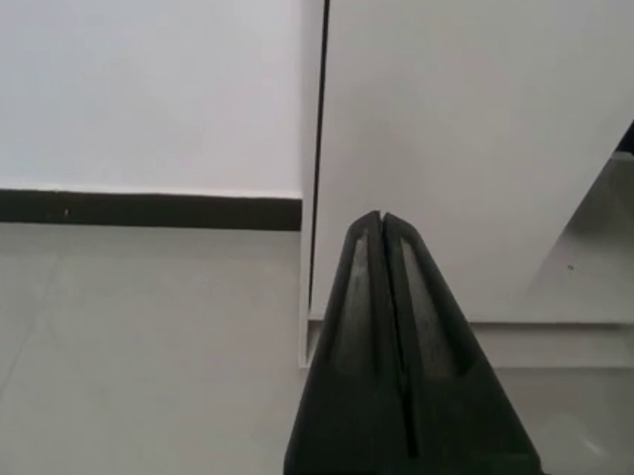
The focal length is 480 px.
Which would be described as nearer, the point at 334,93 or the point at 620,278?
the point at 334,93

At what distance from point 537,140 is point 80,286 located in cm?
46.9

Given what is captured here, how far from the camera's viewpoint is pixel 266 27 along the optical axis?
413 mm

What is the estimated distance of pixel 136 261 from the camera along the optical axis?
1.772ft

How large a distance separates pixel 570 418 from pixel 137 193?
1.699 feet

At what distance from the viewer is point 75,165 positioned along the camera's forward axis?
0.508 metres

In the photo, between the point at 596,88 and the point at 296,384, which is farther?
the point at 296,384

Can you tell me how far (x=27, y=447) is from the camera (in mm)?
423

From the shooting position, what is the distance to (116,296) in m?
0.515

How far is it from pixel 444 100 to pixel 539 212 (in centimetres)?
11.6

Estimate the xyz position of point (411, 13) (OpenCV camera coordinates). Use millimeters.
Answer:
(43, -102, 215)

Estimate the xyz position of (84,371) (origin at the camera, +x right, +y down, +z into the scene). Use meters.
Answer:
(-0.225, 0.130, 0.467)

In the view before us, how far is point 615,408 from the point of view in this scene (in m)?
0.477

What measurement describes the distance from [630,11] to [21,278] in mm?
577

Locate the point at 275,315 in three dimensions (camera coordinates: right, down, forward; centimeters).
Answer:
(-4.3, 8.3, 51.2)

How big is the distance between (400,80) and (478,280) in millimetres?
186

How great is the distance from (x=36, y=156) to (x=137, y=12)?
7.78 inches

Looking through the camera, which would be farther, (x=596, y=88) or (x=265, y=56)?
(x=265, y=56)

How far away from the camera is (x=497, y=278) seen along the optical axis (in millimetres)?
361

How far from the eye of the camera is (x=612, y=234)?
18.96 inches

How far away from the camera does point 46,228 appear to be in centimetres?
56.0
